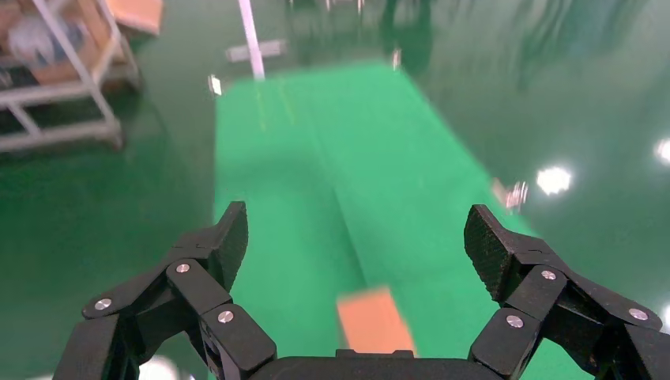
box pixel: column 375, row 321
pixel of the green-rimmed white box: Not in frame.
